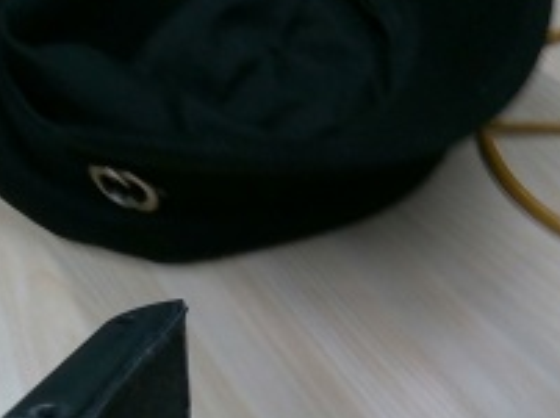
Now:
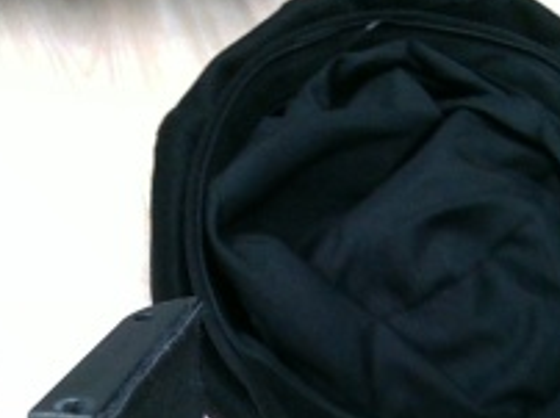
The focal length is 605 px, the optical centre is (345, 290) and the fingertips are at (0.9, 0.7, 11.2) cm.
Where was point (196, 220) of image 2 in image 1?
out of view
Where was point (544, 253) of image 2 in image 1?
[326, 23]
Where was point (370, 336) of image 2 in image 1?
[178, 104]
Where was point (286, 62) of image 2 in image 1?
out of view
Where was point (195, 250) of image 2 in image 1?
out of view
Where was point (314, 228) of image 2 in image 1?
[125, 50]
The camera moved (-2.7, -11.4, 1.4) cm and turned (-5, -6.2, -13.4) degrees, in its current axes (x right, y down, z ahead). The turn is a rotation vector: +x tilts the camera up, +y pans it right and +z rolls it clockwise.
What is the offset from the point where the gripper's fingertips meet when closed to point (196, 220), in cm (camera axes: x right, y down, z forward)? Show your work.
Match in image 1: out of view, so can't triangulate
Estimated depth ≈ 21.4 cm
Right of the camera = (x - centre x) * depth / focal length = (196 - 345) * 21.4 / 605 = -5.3 cm
Down from the camera = (y - centre y) * depth / focal length = (220 - 290) * 21.4 / 605 = -2.5 cm
From the fingertips = (right, down, depth) - fingertips = (-5.3, -2.5, 21.4) - (0.9, 0.7, 11.2) = (-6.2, -3.2, 10.2) cm
Would the fingertips close on that exact spot? no
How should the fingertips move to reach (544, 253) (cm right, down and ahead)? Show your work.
Match in image 1: (326, 23)
Lens distortion: small
With the camera's turn undone = (326, 23) rotated by (5, 6.2, 13.4) degrees = (464, -34)
Parallax in y = -34 - 253 = -287 px
Pixels from centre = -34 - 290 = -324 px
Depth = (focal length * move down - pixels from centre * move ahead) / parallax = (605 * (-11.4) - (-324) * 1.4) / (-287) = (-6897 - (-453.6)) / (-287) = -6443.4 / (-287) = 22.5 cm
Right of the camera = (x - centre x) * depth / focal length = (544 - 345) * 22.5 / 605 = 7.4 cm
Down from the camera = (y - centre y) * depth / focal length = (253 - 290) * 22.5 / 605 = -1.4 cm
From the fingertips = (right, down, depth) - fingertips = (7.4, -1.4, 22.5) - (0.9, 0.7, 11.2) = (6.5, -2.1, 11.3) cm
Would the fingertips close on that exact spot? no
